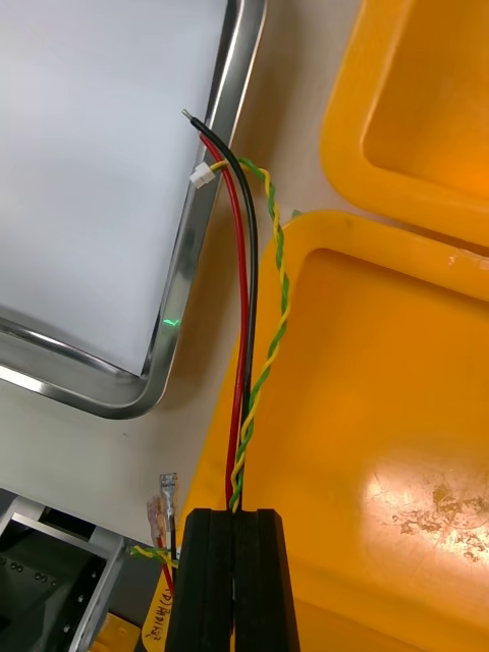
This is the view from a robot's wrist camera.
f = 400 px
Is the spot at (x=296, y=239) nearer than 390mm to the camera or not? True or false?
true
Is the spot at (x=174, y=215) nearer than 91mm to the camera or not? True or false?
false
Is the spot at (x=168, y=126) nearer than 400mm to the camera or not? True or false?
true
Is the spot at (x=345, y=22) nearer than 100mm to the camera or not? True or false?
false
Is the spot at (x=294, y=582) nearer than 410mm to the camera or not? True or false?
true
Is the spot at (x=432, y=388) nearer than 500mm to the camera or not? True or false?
true
